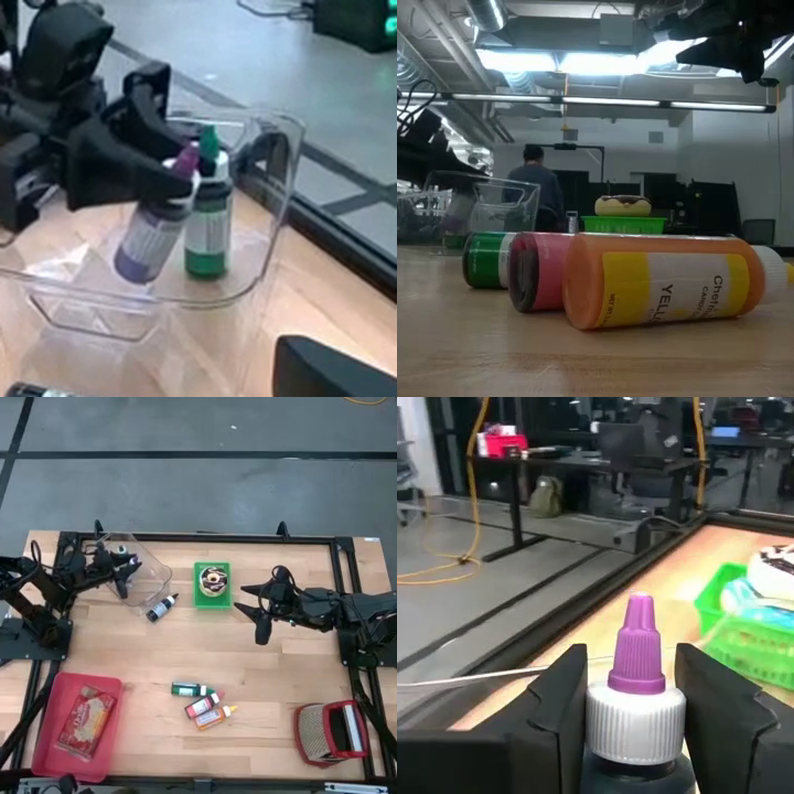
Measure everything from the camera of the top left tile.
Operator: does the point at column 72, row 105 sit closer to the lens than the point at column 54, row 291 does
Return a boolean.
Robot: false
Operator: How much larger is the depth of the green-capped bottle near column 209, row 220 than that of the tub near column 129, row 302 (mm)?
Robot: ~133 millimetres
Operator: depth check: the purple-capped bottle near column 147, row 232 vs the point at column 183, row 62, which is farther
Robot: the point at column 183, row 62
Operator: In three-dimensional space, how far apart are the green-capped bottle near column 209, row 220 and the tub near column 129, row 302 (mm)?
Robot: ~146 millimetres
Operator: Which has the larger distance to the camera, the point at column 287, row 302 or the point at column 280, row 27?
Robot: the point at column 280, row 27
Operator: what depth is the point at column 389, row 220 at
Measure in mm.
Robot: ~2269 millimetres
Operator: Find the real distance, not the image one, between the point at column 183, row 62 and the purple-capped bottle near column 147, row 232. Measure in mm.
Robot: ~3061 millimetres
